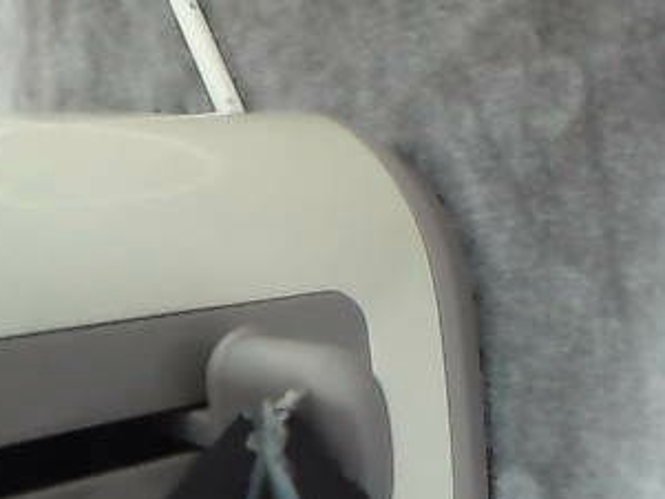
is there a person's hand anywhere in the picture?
no, there's no hand in view.

the depth at the spot at (281, 372)? (in centimetres)
15.3cm

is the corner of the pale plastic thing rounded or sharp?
it's rounded.

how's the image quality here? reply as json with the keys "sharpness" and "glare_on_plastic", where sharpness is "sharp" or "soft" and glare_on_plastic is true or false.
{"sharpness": "soft", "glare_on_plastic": true}

